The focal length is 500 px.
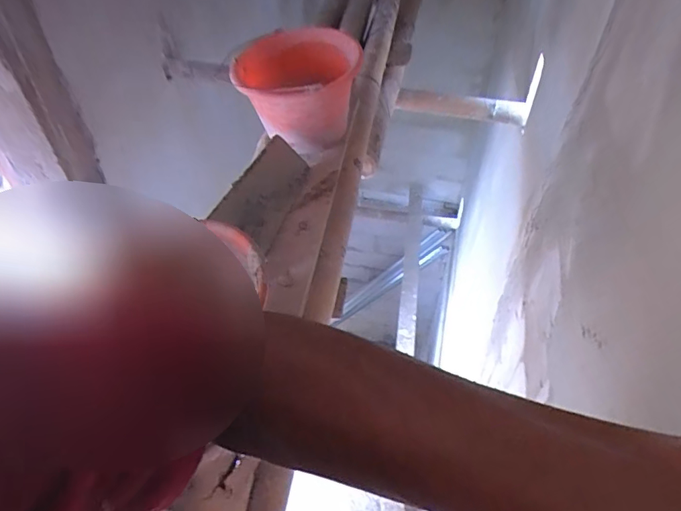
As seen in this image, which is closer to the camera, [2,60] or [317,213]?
[317,213]

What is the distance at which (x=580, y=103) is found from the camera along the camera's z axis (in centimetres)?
84.5

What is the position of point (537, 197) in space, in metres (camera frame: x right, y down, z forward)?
(0.407, -0.121, 1.042)

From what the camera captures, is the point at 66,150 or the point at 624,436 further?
the point at 66,150

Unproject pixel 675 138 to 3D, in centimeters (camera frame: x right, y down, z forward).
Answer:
(33.5, -11.7, 50.3)

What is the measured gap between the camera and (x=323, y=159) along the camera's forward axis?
40.46 inches

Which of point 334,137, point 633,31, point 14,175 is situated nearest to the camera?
point 633,31

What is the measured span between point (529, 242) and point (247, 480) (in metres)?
0.732

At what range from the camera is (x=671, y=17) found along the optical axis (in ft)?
1.754

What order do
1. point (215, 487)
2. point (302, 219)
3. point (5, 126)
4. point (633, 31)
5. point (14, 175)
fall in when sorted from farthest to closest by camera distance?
point (14, 175)
point (5, 126)
point (302, 219)
point (633, 31)
point (215, 487)

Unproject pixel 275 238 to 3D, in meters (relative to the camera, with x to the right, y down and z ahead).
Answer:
(-0.112, -0.030, 0.866)

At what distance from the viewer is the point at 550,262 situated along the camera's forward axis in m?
0.885

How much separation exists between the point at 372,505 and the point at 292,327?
232.4 cm

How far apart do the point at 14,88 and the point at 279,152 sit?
64.5 centimetres

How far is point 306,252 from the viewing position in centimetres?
86.9

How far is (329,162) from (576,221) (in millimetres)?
477

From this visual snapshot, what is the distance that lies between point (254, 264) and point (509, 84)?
5.022 feet

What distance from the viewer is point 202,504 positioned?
59.2cm

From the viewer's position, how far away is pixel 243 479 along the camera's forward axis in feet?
2.008

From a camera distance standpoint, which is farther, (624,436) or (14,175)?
(14,175)

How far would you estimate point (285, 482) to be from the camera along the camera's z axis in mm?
625

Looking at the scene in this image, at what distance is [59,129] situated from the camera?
48.00 inches

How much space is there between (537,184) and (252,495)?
0.822 metres
